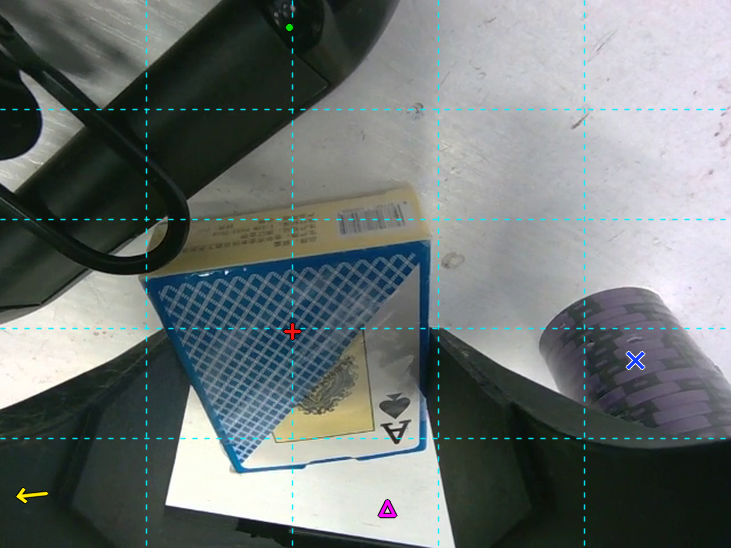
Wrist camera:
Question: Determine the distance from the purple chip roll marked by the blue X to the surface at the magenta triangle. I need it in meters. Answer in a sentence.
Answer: That's roughly 0.154m.

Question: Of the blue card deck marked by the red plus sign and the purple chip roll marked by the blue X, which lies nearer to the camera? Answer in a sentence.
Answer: It's the blue card deck.

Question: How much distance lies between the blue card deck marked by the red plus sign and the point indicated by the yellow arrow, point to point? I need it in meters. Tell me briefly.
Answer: ~0.066m

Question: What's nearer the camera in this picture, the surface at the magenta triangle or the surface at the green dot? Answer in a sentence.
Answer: Pretty sure it's the surface at the green dot.

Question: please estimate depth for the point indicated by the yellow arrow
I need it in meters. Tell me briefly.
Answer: Looks like 0.057m.

